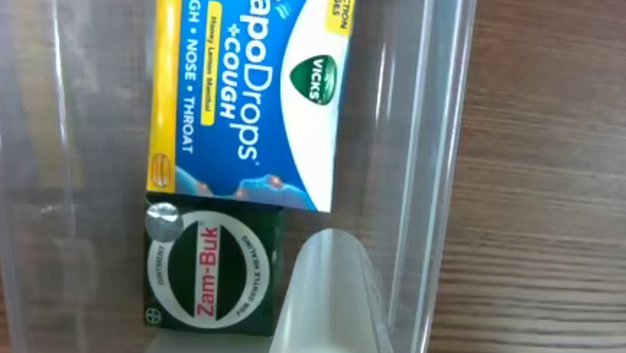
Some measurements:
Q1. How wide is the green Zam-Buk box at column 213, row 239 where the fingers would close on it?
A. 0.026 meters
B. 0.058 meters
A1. B. 0.058 meters

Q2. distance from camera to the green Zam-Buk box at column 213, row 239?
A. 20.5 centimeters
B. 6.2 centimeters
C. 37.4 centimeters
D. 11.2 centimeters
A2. A. 20.5 centimeters

